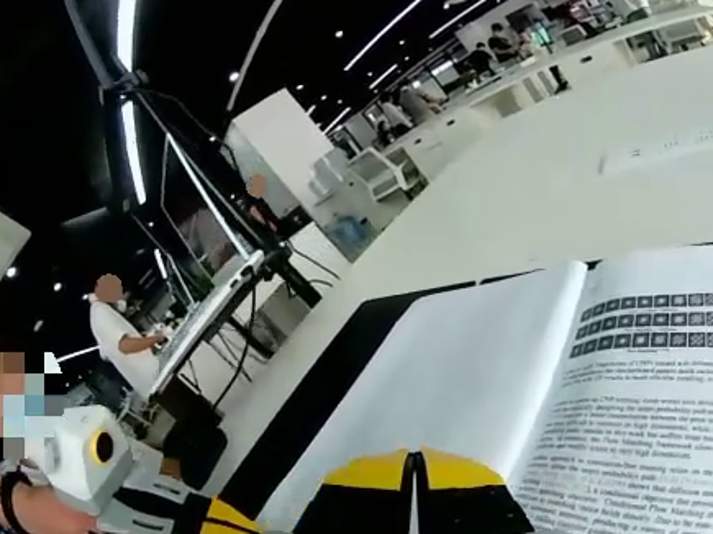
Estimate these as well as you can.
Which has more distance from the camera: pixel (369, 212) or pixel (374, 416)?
Pixel (369, 212).
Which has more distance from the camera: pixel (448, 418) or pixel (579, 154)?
Pixel (579, 154).
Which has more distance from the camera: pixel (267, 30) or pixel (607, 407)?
Pixel (267, 30).
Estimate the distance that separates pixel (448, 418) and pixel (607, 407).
0.089 m.
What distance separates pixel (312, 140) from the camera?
4.563 m.
